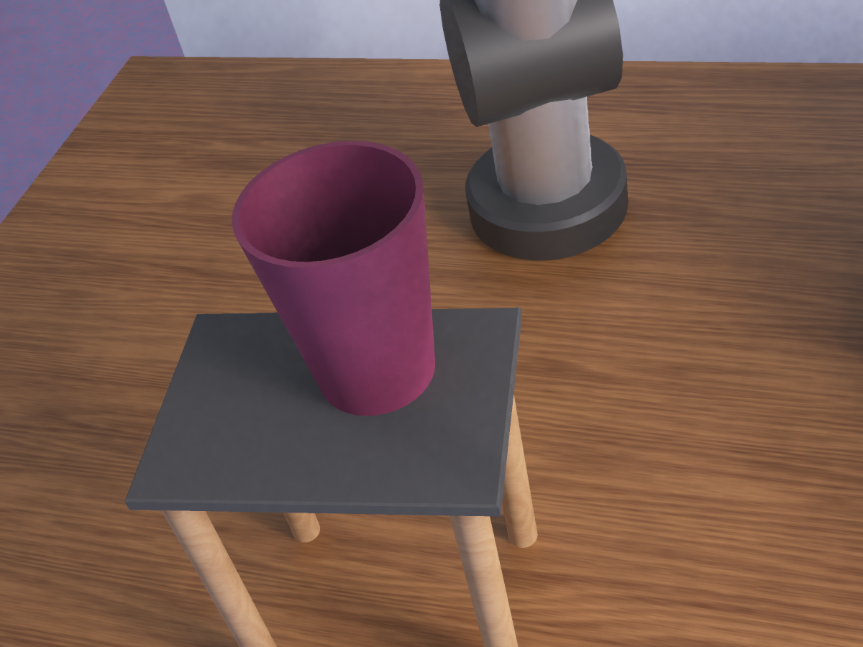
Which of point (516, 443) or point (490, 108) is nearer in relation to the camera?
point (516, 443)

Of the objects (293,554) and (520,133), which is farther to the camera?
(520,133)

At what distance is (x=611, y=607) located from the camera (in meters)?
0.602

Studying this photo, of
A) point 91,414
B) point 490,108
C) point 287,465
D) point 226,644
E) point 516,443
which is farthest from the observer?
point 91,414

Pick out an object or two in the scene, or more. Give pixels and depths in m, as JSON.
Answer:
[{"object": "cup", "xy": [358, 294], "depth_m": 0.429}]

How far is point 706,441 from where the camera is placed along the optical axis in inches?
26.30

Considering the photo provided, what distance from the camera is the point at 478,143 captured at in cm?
91.2

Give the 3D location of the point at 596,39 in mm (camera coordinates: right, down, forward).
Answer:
(103, -177, 698)

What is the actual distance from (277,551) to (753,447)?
0.288 meters

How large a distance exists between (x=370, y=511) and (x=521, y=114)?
36.1 cm

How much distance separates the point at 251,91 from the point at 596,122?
324 mm

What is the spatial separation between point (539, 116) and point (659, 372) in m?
0.185

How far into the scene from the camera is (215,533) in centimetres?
51.6

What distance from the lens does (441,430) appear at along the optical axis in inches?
18.89

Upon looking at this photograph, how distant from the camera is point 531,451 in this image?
2.244 feet

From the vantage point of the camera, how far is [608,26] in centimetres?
69.6

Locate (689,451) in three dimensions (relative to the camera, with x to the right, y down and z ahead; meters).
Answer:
(0.153, 0.076, 0.665)

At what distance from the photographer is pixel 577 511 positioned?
0.648 metres
